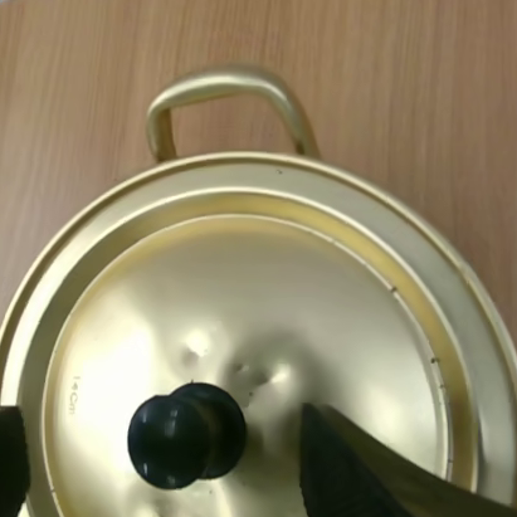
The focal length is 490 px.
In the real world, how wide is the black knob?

2.3 centimeters

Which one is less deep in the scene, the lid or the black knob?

the black knob

